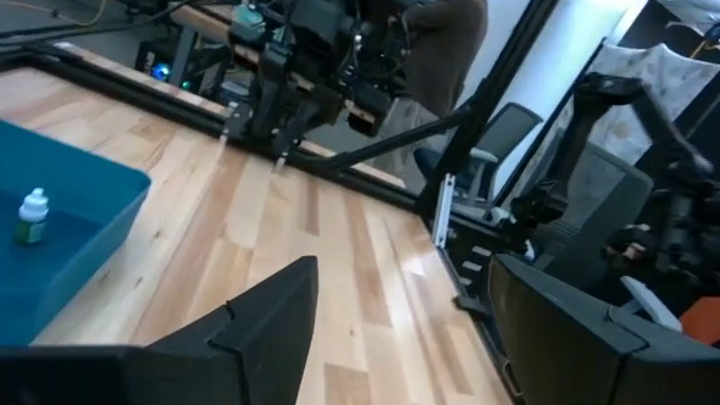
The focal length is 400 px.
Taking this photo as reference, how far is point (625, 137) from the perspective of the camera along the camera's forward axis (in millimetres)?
2200

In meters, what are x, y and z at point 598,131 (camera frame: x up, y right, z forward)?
(0.435, 1.454, 2.356)

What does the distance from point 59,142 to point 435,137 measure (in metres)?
0.579

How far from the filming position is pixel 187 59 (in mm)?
1954

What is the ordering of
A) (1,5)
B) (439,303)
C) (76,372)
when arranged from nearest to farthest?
1. (76,372)
2. (439,303)
3. (1,5)

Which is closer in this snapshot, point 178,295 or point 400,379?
point 178,295

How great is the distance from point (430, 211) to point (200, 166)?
1.473 feet

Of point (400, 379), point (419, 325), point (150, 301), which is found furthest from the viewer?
point (419, 325)

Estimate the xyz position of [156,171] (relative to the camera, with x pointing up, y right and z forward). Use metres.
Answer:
(0.042, -0.272, 0.536)

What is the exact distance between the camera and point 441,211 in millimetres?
773

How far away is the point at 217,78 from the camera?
2888 millimetres

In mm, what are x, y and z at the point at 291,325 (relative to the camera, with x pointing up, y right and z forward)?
(-25, -14, 82)

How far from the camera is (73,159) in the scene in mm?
381

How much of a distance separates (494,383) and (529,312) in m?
0.443

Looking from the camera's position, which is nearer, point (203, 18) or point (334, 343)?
point (334, 343)

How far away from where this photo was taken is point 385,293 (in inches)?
20.66

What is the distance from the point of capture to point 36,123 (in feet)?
1.664

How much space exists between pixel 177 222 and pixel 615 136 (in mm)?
2507

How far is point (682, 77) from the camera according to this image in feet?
6.512

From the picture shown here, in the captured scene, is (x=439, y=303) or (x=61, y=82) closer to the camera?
(x=439, y=303)

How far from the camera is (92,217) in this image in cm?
40.2

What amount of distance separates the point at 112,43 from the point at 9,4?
0.754m

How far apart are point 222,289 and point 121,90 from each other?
46.8 centimetres
